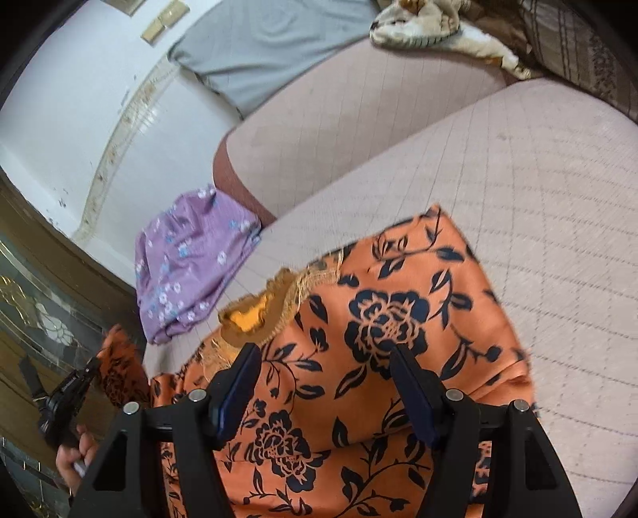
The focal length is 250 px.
**Question:** What depth would a depth sensor at the camera report for the orange cloth at <383, 358>?
**Answer:** 7 inches.

**Question:** Please report the distance between the lens and the gold-trimmed neckline at <254, 314>.
**Answer:** 12 inches.

**Question:** Order the purple cloth at <188, 263> and the spot at pixel <367, 283> by distance to the camera: which is closest?
**Answer:** The spot at pixel <367, 283>.

**Question:** I want the one farther from the camera, the spot at pixel <407, 80> or the spot at pixel <466, 462>.
**Answer:** The spot at pixel <407, 80>.

**Question:** Which is closer to the camera if you compare the spot at pixel <210, 136> and the spot at pixel <222, 91>?
**Answer:** The spot at pixel <222, 91>.

